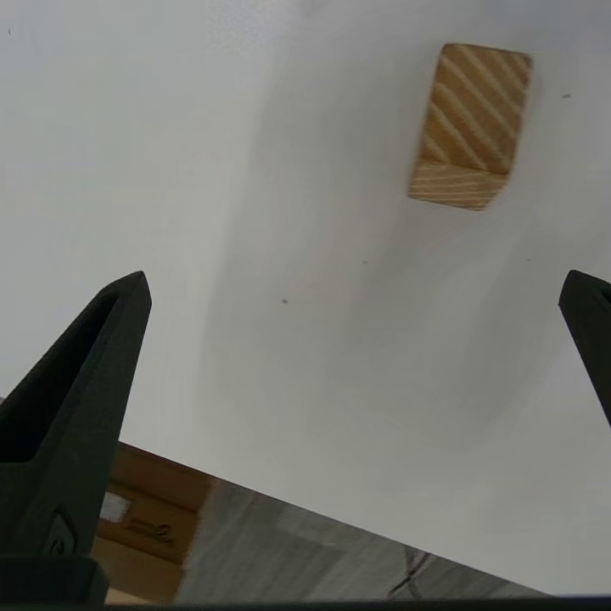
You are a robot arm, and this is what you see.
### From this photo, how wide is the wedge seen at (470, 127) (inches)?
1.0 inches

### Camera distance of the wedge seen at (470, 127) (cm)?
14.9 centimeters

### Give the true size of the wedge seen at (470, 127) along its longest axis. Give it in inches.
1.8 inches

